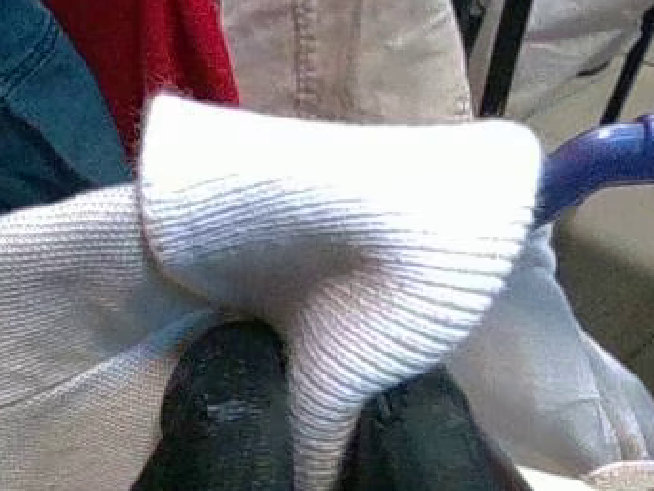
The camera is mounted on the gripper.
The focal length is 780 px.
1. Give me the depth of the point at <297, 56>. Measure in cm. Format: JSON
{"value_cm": 54.8}
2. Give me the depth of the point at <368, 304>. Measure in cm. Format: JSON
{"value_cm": 7.3}
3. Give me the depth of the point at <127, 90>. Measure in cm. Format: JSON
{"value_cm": 46.2}
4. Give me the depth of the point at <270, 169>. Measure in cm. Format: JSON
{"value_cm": 7.6}
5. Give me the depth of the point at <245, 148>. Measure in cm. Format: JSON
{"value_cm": 7.9}
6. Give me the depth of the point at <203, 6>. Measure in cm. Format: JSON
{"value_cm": 43.8}
